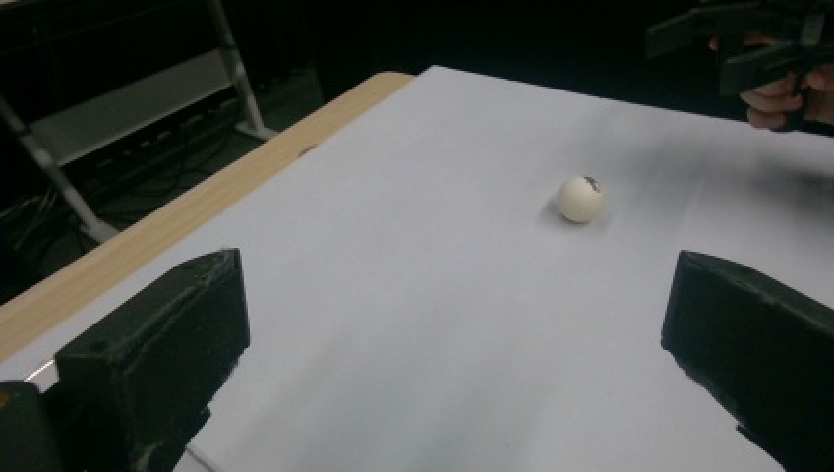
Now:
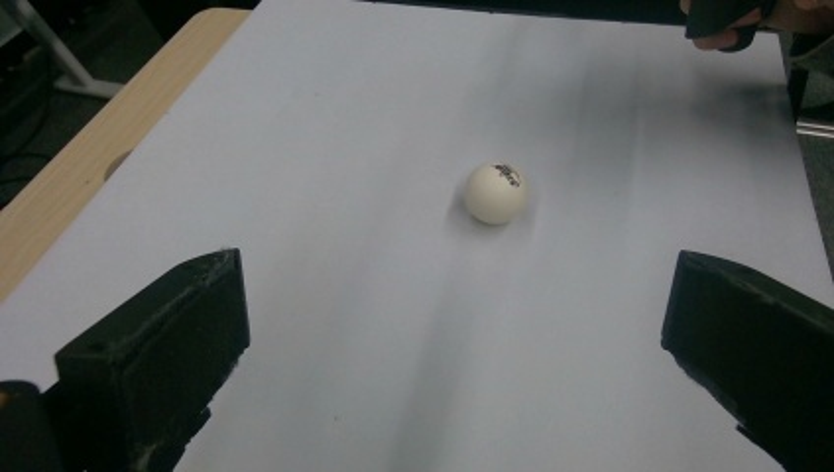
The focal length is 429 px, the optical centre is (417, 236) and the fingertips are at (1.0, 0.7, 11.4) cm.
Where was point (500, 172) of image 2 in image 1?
[587, 180]
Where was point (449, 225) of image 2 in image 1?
[539, 219]
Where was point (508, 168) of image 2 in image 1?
[593, 180]
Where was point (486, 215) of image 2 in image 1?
[571, 213]
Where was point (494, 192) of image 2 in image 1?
[580, 194]
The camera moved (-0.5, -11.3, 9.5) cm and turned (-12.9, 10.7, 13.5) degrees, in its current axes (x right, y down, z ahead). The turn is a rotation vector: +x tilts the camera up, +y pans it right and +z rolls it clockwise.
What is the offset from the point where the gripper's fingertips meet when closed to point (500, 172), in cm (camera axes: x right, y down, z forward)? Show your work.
In image 1: (587, 180)
Lens distortion: small
With the camera's turn undone = (587, 180) rotated by (12.9, -10.7, -13.5) degrees = (479, 53)
Shift in y = 53 - 172 = -119 px
Pixels from centre = 53 - 236 = -183 px
Depth = (focal length * move down - pixels from centre * move ahead) / shift = (429 * (-11.3) - (-183) * 9.5) / (-119) = (-4847.7 - (-1738.5)) / (-119) = -3109.2 / (-119) = 26.1 cm
Right of the camera = (x - centre x) * depth / focal length = (500 - 417) * 26.1 / 429 = 5.0 cm
Down from the camera = (y - centre y) * depth / focal length = (172 - 236) * 26.1 / 429 = -3.9 cm
Offset = (right, down, depth) - fingertips = (5.0, -3.9, 26.1) - (1.0, 0.7, 11.4) = (4.0, -4.6, 14.7) cm
Between the fingers? no
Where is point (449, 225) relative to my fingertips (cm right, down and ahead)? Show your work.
In image 1: (539, 219)
Lens distortion: small
With the camera's turn undone = (539, 219) rotated by (12.9, -10.7, -13.5) degrees = (441, 103)
Shift in y = 103 - 225 = -122 px
Pixels from centre = 103 - 236 = -133 px
Depth = (focal length * move down - pixels from centre * move ahead) / shift = (429 * (-11.3) - (-133) * 9.5) / (-122) = (-4847.7 - (-1263.5)) / (-122) = -3584.2 / (-122) = 29.4 cm
Right of the camera = (x - centre x) * depth / focal length = (449 - 417) * 29.4 / 429 = 2.2 cm
Down from the camera = (y - centre y) * depth / focal length = (225 - 236) * 29.4 / 429 = -0.8 cm
Offset = (right, down, depth) - fingertips = (2.2, -0.8, 29.4) - (1.0, 0.7, 11.4) = (1.2, -1.5, 18.0) cm
Between the fingers? no
